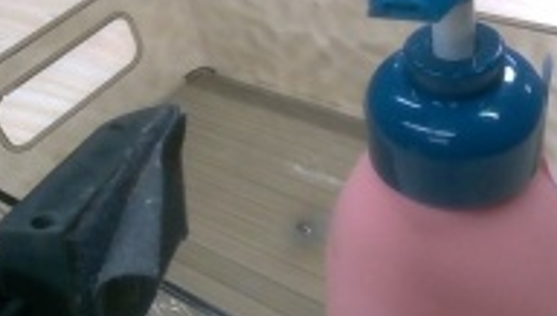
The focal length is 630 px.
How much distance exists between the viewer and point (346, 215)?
14.7 centimetres

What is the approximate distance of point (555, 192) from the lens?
0.133 metres

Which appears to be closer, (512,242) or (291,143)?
(512,242)

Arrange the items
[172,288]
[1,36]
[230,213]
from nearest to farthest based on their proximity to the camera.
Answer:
1. [172,288]
2. [230,213]
3. [1,36]

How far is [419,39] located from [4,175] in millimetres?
235

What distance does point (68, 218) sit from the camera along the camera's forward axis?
7.1 centimetres

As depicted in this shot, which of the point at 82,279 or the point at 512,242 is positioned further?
the point at 512,242

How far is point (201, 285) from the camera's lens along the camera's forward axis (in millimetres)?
269

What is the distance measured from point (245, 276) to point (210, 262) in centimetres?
1.8

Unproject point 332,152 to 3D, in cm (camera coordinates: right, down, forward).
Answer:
(2.7, -0.3, 30.9)

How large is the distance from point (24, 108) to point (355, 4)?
0.214m

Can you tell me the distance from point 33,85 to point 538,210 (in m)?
0.344

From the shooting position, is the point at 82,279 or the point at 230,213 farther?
the point at 230,213

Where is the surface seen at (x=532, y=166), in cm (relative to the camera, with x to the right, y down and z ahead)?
(5.1, 0.2, 12.3)

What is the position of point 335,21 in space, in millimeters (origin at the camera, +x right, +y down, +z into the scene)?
(27, -65, 294)

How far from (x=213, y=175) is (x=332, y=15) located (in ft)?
0.315

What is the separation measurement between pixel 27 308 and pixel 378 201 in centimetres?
7.9

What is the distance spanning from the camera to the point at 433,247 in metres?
0.128

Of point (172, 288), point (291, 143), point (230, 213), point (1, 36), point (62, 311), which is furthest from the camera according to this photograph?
point (1, 36)

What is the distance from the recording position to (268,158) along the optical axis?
0.314 meters

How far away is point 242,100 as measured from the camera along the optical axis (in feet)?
1.146

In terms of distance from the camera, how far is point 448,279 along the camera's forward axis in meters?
0.130

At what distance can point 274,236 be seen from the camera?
0.280m
